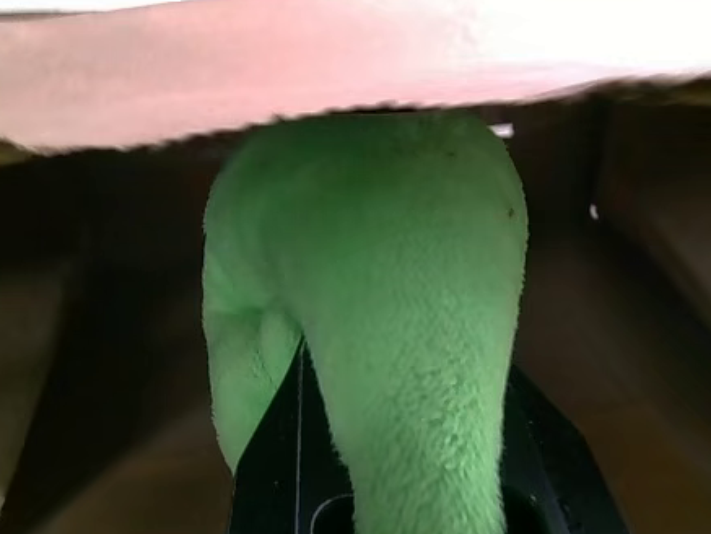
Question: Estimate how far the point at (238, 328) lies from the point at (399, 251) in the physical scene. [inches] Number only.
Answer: 1.7

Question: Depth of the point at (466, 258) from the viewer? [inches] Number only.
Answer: 2.6

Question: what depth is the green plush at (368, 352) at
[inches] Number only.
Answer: 2.5

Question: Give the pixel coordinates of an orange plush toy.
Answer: no orange plush toy visible

